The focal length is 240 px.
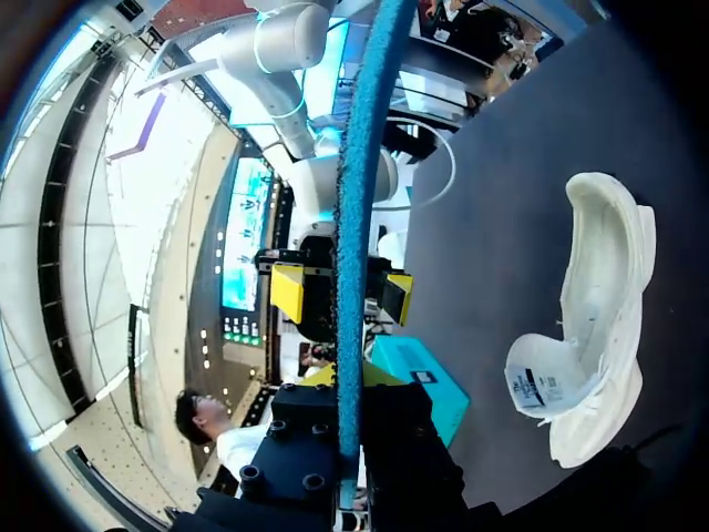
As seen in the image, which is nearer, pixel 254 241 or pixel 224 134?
pixel 224 134

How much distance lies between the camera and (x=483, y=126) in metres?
0.41

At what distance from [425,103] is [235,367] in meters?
7.92

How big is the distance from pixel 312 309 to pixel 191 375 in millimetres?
6830

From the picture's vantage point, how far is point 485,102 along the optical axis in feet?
4.41

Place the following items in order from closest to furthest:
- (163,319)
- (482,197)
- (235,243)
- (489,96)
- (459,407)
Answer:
1. (459,407)
2. (482,197)
3. (489,96)
4. (163,319)
5. (235,243)

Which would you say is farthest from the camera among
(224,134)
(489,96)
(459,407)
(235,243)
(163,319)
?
(235,243)

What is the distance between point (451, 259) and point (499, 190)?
0.24m

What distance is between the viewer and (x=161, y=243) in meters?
3.79

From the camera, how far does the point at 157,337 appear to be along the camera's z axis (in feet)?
12.53

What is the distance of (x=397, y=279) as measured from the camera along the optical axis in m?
0.19

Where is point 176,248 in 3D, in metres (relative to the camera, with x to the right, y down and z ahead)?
(-4.018, -0.520, 4.252)

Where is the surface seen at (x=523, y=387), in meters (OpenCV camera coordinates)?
(0.113, 0.077, 0.110)

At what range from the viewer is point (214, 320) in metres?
5.80

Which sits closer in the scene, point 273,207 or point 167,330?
point 167,330

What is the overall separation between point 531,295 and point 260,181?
681.4 cm

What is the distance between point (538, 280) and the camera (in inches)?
10.44

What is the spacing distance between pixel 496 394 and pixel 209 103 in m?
6.08

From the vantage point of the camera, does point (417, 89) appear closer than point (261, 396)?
Yes

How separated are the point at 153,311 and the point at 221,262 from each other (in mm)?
2528

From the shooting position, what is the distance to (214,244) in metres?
5.43

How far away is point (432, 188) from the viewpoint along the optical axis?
730mm

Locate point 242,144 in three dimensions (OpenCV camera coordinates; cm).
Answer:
(-312.7, -359.6, 541.2)
